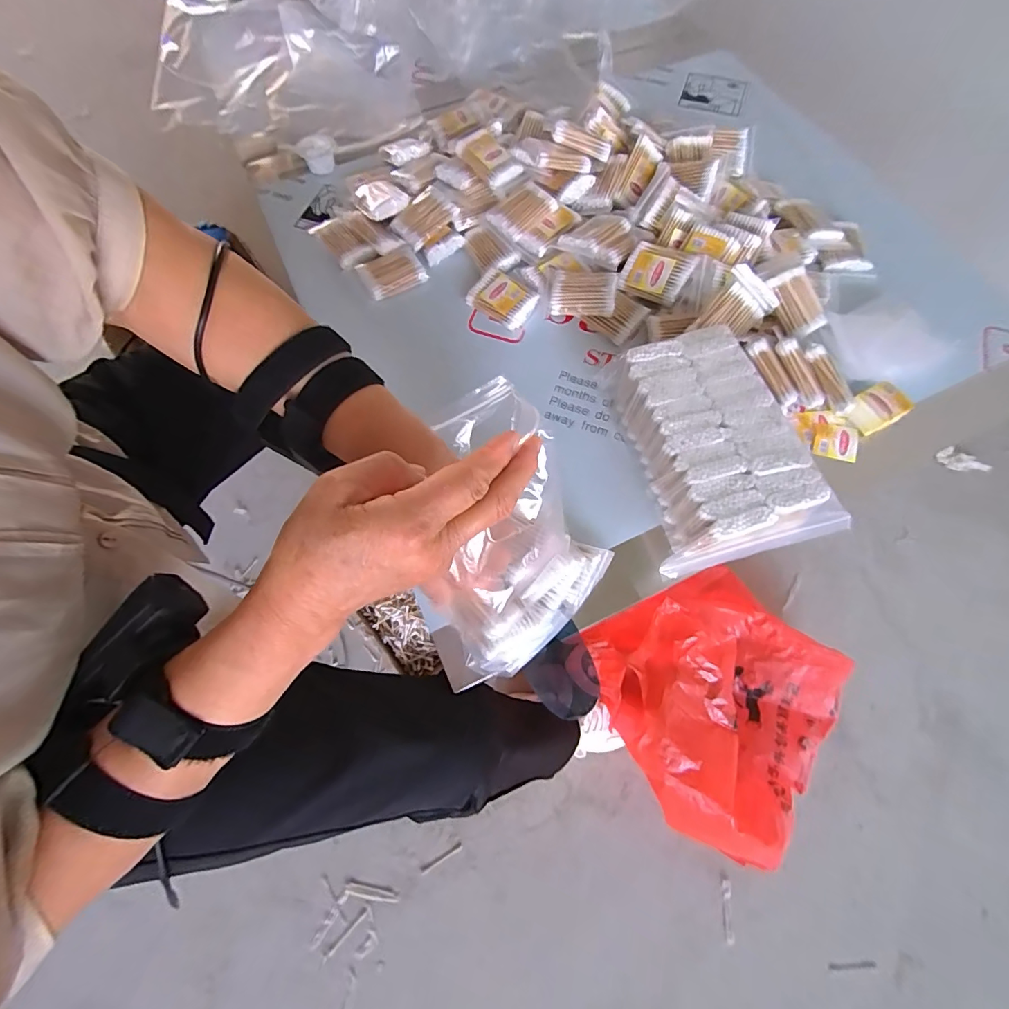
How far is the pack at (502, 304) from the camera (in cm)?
54.9
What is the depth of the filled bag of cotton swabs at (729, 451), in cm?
43.4
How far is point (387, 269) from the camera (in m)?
0.562
